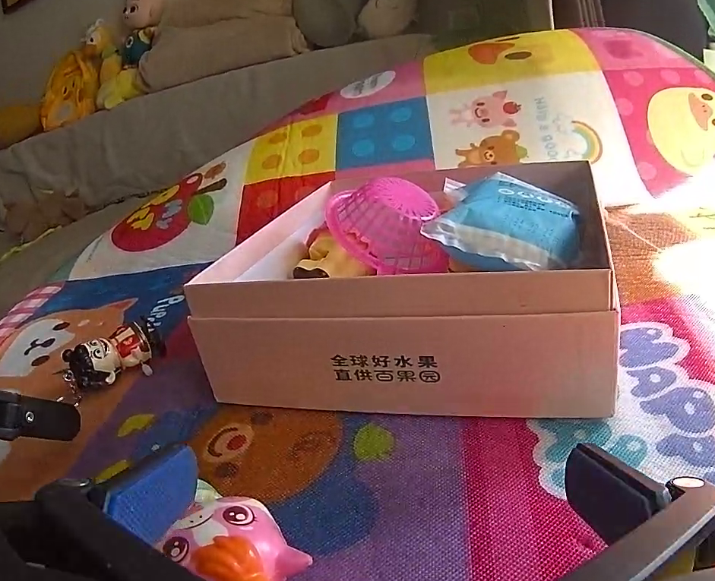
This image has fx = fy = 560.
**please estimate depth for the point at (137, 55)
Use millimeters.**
Around 1501 millimeters.

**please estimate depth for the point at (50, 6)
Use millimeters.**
Around 1592 millimeters.

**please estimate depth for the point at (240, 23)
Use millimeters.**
Around 1343 millimeters.

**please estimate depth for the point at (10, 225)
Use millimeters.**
Around 1378 millimeters.

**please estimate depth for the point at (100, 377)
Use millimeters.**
Around 333 millimeters.

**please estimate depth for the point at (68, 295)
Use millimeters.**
Around 536 millimeters.

